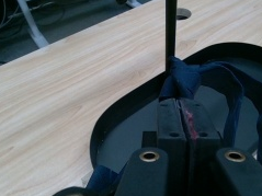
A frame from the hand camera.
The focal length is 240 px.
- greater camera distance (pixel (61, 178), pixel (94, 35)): pixel (94, 35)
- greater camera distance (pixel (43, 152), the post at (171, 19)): pixel (43, 152)
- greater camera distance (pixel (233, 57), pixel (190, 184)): pixel (233, 57)
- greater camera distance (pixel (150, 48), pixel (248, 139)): pixel (150, 48)
